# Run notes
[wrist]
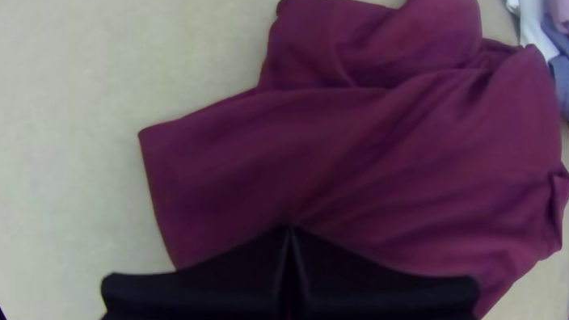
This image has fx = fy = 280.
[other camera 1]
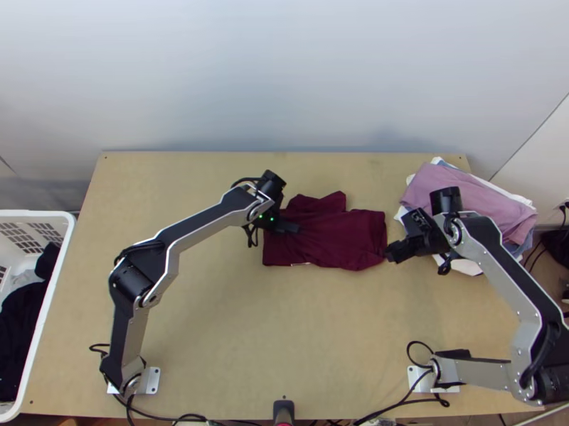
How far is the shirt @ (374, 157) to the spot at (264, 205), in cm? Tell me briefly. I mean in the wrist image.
I get 5.7 cm.
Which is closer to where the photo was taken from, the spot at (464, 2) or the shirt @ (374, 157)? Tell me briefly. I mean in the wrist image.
The shirt @ (374, 157) is nearer.
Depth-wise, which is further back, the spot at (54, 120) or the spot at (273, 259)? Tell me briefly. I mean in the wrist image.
Looks like the spot at (54, 120).
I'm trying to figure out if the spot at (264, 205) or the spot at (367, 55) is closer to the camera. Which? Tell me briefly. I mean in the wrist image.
the spot at (264, 205)
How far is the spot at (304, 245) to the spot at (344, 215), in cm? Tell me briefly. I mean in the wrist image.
Looks like 5.5 cm.
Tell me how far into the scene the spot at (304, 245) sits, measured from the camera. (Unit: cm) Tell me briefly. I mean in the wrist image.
The spot at (304, 245) sits about 7.9 cm away.
